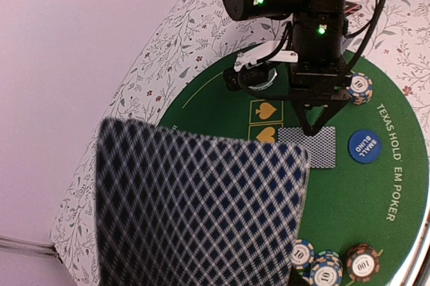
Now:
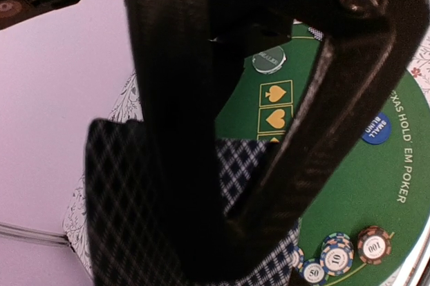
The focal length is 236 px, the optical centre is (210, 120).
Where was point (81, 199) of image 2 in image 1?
[68, 210]
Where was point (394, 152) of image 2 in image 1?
[384, 171]
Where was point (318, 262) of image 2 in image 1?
[308, 278]
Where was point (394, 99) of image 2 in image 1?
[385, 118]
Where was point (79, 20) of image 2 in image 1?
[69, 29]
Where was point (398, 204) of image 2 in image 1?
[387, 222]
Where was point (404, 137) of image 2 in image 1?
[394, 156]
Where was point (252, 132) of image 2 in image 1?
hidden
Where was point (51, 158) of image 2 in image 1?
[39, 169]
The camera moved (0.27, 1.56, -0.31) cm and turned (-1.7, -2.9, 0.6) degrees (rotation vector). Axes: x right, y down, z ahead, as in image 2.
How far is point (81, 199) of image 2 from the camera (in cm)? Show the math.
Same point in image 1: (68, 210)
Lens distortion: too large to triangulate
Estimated depth ≈ 54.3 cm
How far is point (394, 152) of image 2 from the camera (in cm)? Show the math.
Same point in image 1: (384, 171)
Lens distortion: too large to triangulate
Estimated depth ≈ 24.0 cm
